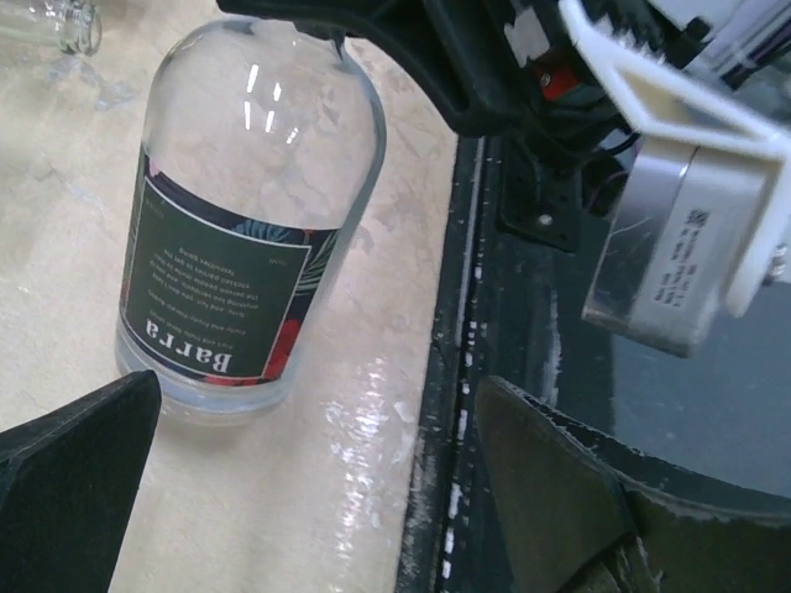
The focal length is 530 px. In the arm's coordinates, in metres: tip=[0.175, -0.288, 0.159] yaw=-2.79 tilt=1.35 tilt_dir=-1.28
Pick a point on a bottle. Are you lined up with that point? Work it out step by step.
Bottle: pixel (265, 130)
Where the gripper would land if it went straight down: (250, 481)
Gap right in the image ≈ -0.022 m (measured in the arm's xy plane; from this camera angle, the point appears right of the landing spot)
Gap up in the image ≈ 0.083 m
Image right, in the arm's axes = (cos(yaw), sin(yaw)) = (cos(-2.79), sin(-2.79)) = (-0.939, -0.344)
Image up, in the arm's axes = (-sin(yaw), cos(yaw)) = (0.344, -0.939)
Move = gap right × image right + gap up × image up = -0.022 × (-0.939, -0.344) + 0.083 × (0.344, -0.939) = (0.049, -0.070) m
Target = tip + move = (0.175, -0.288) + (0.049, -0.070) = (0.224, -0.358) m
Length of the move = √(0.049² + (-0.070)²) = 0.085 m
Lined up (within 0.02 m)? 0.085 ≥ 0.02, so no
